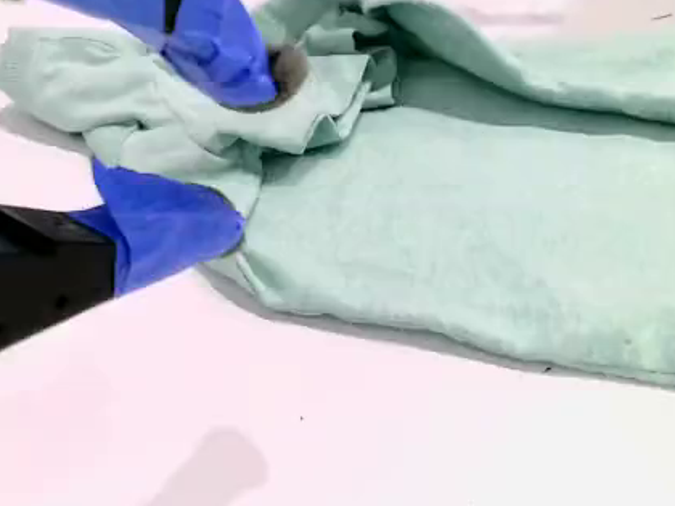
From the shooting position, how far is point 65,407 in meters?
0.159

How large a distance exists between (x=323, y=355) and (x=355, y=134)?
128mm

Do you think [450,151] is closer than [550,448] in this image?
No

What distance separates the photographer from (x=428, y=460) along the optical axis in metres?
0.136

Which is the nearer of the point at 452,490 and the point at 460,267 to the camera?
the point at 452,490

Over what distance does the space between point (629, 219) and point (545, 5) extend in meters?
0.242

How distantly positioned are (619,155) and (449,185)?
0.177 feet

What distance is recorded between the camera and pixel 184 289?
19.3cm

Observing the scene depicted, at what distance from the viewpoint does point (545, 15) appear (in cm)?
37.0

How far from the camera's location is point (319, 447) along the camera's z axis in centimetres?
14.2

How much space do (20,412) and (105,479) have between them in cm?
3.3

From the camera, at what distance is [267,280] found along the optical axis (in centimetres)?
18.9

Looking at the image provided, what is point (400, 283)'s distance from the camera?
180mm

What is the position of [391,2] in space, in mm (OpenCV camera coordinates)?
(22, -115, 286)

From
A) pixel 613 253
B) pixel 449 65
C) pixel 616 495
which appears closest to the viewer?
pixel 616 495

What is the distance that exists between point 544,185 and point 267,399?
0.374 feet

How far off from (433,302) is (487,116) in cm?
12.1

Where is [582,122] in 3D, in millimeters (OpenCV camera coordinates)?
(85, -50, 245)

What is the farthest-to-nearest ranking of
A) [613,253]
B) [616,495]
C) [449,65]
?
1. [449,65]
2. [613,253]
3. [616,495]

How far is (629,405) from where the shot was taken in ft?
0.467

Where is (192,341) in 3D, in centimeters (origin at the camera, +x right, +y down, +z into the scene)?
(-3.7, 2.4, 17.4)

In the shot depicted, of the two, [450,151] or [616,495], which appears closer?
[616,495]

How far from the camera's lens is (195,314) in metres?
0.183
